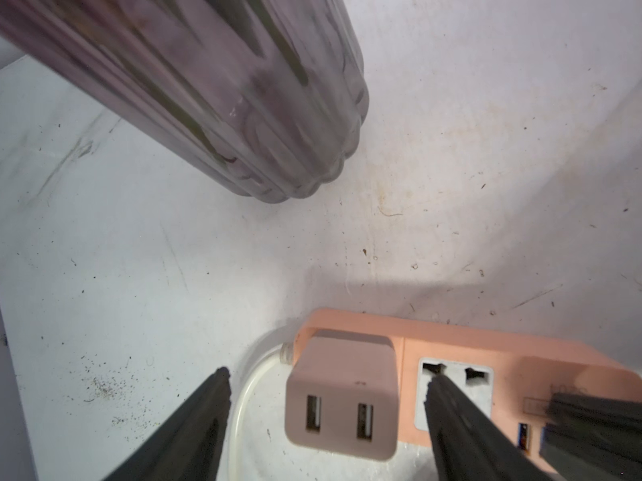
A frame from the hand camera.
> Camera distance of point (614, 116), in inches? Leave out the unit.
5.3
> Camera-to-point (304, 419) range, in inches? Leave out the unit.
3.8
> What's the camera depth reading for point (401, 97), in inches? Leave out the unit.
6.3
> What's the range from the camera to point (257, 357), in inches? Leave out the unit.
7.2
> Report the depth value at point (409, 126). Give it in inches. Leave out the unit.
6.2
> Give the depth of point (622, 308) relative to the camera. Give it in inches. Leave out the unit.
5.4
